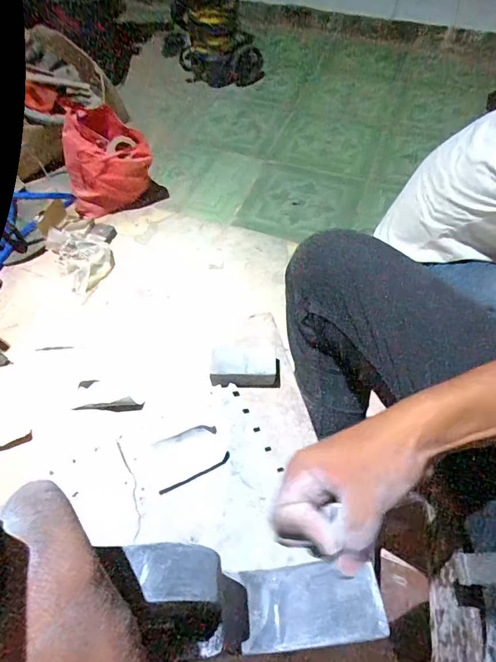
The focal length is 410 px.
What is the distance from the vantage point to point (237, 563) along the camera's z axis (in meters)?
0.466

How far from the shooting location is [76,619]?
0.143 meters

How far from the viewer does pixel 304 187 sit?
4.578ft

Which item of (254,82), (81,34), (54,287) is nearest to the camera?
(54,287)

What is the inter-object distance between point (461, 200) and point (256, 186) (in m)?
0.763

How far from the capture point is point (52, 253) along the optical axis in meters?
1.205

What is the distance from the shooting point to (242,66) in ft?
5.869

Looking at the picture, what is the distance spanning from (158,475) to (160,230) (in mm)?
932

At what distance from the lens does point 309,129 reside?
1.657 metres

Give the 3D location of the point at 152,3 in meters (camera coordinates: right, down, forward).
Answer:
(-0.406, -1.382, 1.743)

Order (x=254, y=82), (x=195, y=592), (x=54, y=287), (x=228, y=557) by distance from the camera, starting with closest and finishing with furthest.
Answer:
(x=195, y=592), (x=228, y=557), (x=54, y=287), (x=254, y=82)

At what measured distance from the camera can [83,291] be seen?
3.860 ft

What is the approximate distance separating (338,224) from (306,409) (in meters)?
0.950

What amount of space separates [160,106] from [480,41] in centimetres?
129.2

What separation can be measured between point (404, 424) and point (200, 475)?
1.002ft

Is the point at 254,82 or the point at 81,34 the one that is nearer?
the point at 81,34

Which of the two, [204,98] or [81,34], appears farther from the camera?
[204,98]

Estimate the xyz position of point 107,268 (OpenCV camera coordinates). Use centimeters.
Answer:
(-41.8, -18.7, 123.1)

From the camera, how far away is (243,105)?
170.9 centimetres

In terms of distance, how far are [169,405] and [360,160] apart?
1258 millimetres

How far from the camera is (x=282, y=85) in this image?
6.134 feet

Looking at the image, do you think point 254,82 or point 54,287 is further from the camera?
point 254,82

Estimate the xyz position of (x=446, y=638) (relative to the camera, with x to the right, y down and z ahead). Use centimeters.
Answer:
(20.7, 32.0, 43.0)
